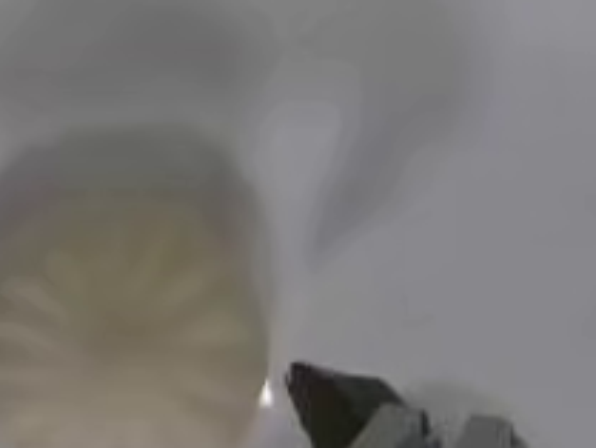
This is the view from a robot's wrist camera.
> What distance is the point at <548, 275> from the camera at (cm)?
29.4 centimeters or so.
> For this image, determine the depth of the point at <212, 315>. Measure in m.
The camera is 0.261 meters from the point at <212, 315>.
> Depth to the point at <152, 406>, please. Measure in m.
I'd say 0.266 meters.
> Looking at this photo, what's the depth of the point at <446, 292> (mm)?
Approximately 287 millimeters.
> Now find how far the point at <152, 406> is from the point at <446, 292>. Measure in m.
Around 0.090 meters.
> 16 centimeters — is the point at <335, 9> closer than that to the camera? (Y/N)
N.
